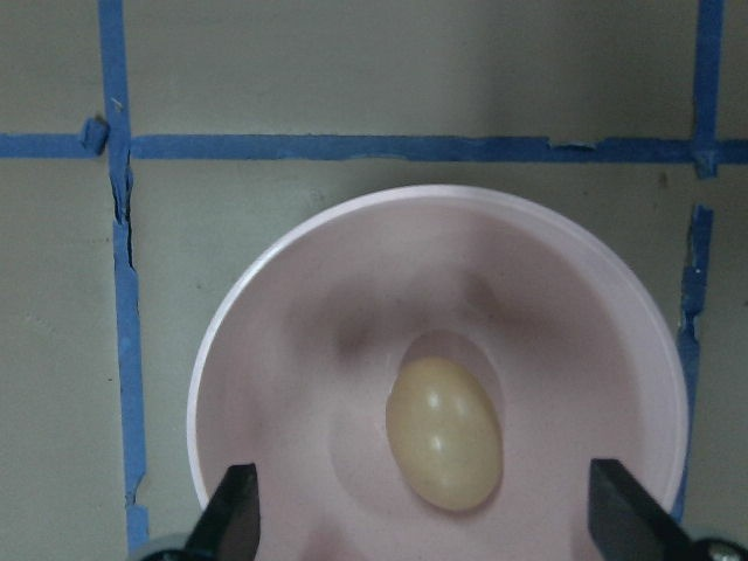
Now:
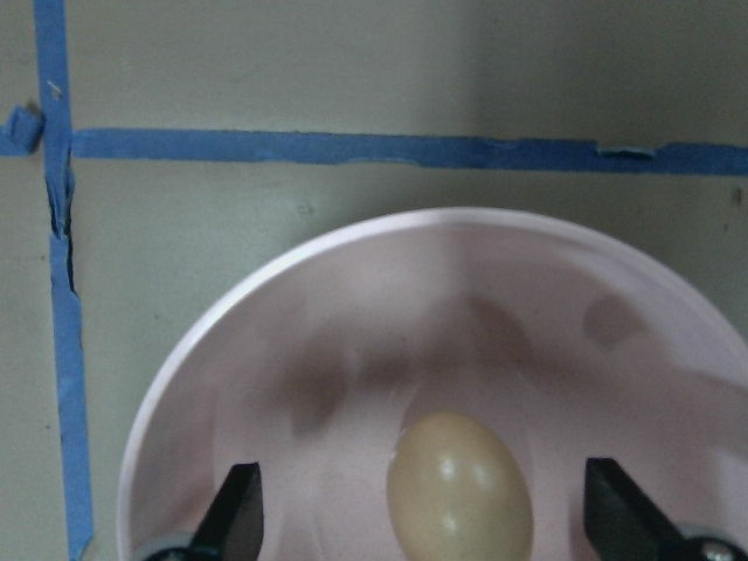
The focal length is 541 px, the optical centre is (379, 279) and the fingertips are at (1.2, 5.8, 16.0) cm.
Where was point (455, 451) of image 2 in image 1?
[439, 386]
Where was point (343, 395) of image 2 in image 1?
[350, 347]
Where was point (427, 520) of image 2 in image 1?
[417, 438]
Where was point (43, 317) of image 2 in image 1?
[107, 289]
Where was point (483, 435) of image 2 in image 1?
[461, 374]
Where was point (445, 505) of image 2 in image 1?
[432, 426]
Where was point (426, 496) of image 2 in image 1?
[417, 419]
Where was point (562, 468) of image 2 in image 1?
[527, 402]
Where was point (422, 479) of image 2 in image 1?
[414, 408]
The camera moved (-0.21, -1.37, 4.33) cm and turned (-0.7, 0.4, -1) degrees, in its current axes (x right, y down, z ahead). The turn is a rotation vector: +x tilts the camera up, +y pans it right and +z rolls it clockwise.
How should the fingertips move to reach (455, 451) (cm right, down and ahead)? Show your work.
Same point in image 1: (439, 386)
Lens distortion: small
Without the rotation = (439, 386) rotated by (0.7, -0.4, 1) degrees = (433, 380)
Parallax in y = 380 - 451 = -71 px
Pixels from centre = 380 - 279 = 101 px
Depth = (focal length * move down - pixels from centre * move ahead) / parallax = (541 * (-1.37) - 101 * 4.33) / (-71) = (-741.17 - 437.33) / (-71) = -1178.5 / (-71) = 16.6 cm
Right of the camera = (x - centre x) * depth / focal length = (455 - 379) * 16.6 / 541 = 2.3 cm
Down from the camera = (y - centre y) * depth / focal length = (451 - 279) * 16.6 / 541 = 5.3 cm
Offset = (right, down, depth) - fingertips = (2.3, 5.3, 16.6) - (1.2, 5.8, 16.0) = (1.1, -0.5, 0.6) cm
Between the fingers? maybe
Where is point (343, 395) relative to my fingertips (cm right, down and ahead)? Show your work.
Same point in image 1: (350, 347)
Lens distortion: small
Without the rotation = (350, 347) rotated by (0.7, -0.4, 1) degrees = (345, 340)
Parallax in y = 340 - 395 = -55 px
Pixels from centre = 340 - 279 = 61 px
Depth = (focal length * move down - pixels from centre * move ahead) / parallax = (541 * (-1.37) - 61 * 4.33) / (-55) = (-741.17 - 264.13) / (-55) = -1005.3 / (-55) = 18.3 cm
Right of the camera = (x - centre x) * depth / focal length = (343 - 379) * 18.3 / 541 = -1.2 cm
Down from the camera = (y - centre y) * depth / focal length = (395 - 279) * 18.3 / 541 = 3.9 cm
Offset = (right, down, depth) - fingertips = (-1.2, 3.9, 18.3) - (1.2, 5.8, 16.0) = (-2.4, -1.9, 2.3) cm
Between the fingers? no
